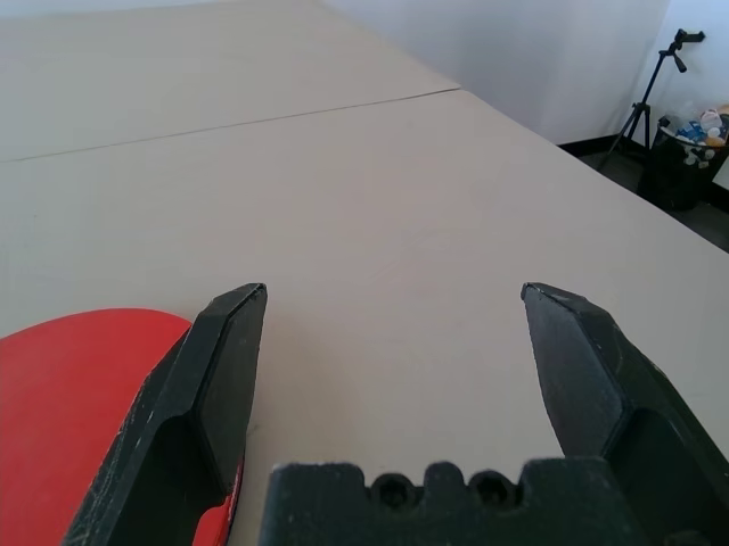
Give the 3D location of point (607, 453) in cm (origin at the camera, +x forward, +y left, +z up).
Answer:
(8.1, -4.5, -3.3)

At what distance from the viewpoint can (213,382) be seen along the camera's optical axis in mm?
87

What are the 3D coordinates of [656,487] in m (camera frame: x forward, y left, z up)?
(0.075, -0.050, -0.036)

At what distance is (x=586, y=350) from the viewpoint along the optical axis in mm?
89

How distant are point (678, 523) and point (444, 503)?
4.1 centimetres

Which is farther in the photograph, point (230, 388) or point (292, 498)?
point (230, 388)

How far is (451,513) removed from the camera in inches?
2.21

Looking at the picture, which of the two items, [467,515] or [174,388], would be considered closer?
[467,515]

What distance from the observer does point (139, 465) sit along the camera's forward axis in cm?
6.9

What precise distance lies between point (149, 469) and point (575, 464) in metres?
0.06

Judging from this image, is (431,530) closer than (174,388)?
Yes

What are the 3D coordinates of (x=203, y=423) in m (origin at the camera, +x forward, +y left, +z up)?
(0.081, 0.028, -0.027)

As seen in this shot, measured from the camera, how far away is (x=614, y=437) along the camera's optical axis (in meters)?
0.08

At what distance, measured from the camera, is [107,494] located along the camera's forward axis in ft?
0.21

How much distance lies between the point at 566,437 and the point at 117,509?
0.09m

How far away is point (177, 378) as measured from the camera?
3.37 inches

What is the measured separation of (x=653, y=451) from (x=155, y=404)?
0.09 meters

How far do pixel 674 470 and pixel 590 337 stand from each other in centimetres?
2.7

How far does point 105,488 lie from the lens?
6.6 cm

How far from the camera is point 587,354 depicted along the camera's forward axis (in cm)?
8.9
